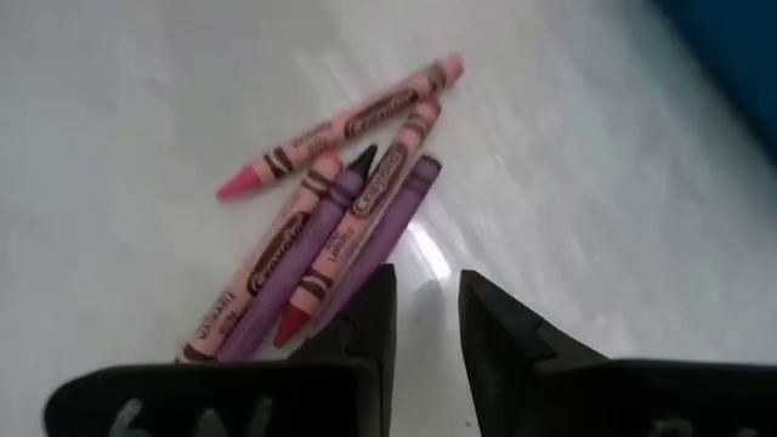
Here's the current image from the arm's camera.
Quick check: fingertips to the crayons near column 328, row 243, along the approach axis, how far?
20 millimetres

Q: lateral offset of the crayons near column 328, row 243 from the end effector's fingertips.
left by 31 millimetres

